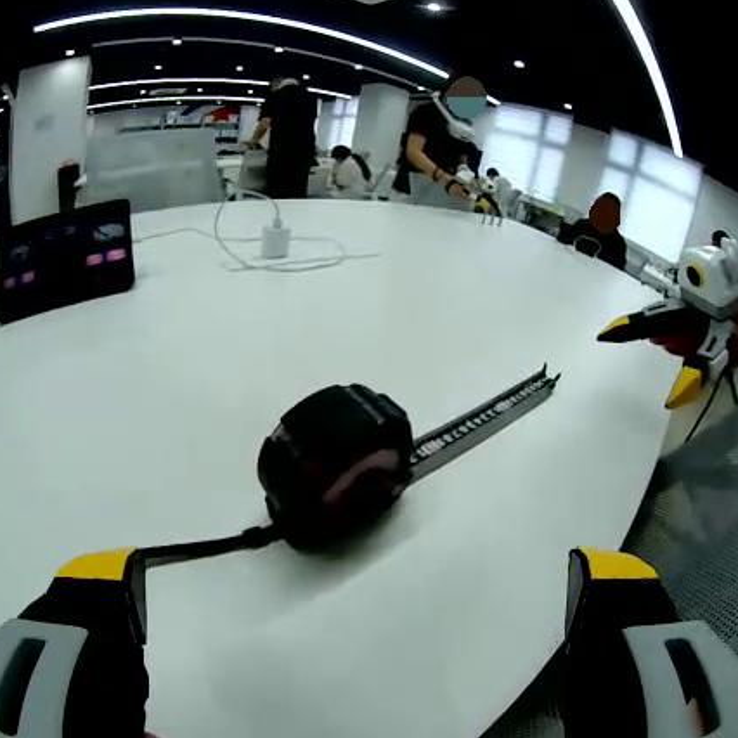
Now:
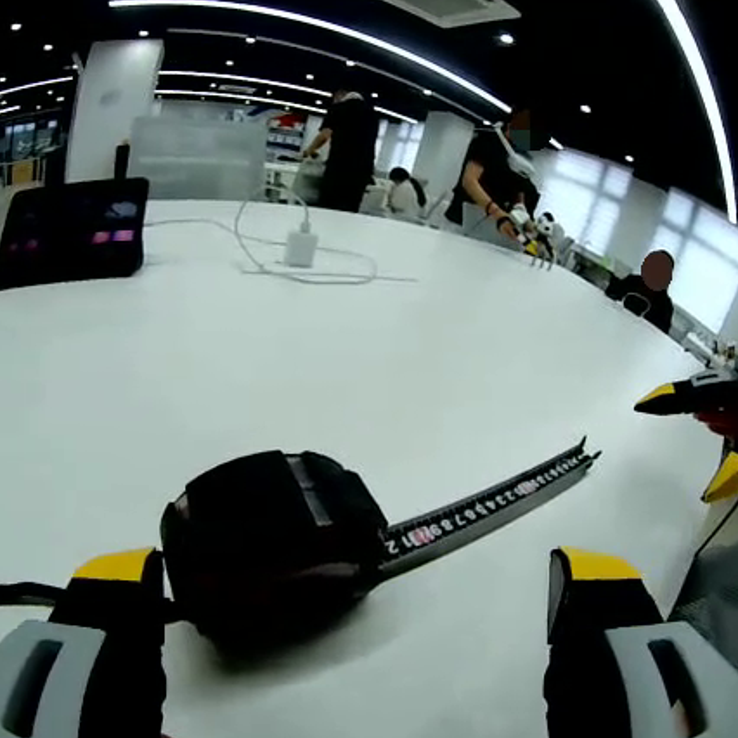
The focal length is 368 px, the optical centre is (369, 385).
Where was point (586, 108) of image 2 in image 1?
[520, 63]
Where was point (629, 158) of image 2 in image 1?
[568, 106]
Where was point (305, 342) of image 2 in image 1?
[302, 321]
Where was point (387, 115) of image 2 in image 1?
[320, 94]
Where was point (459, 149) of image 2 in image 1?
[397, 119]
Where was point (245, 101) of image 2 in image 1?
[176, 102]
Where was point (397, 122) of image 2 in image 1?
[331, 99]
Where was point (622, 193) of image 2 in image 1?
[565, 139]
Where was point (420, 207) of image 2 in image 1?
[366, 180]
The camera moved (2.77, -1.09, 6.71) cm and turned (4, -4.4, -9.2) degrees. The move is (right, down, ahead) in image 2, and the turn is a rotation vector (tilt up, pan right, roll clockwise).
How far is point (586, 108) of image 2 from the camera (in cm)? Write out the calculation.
In image 1: (520, 63)
Lens distortion: too large to triangulate
Estimated depth ≈ 309.7 cm
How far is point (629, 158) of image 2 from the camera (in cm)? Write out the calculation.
In image 1: (568, 106)
Lens distortion: too large to triangulate
Estimated depth ≈ 367.8 cm
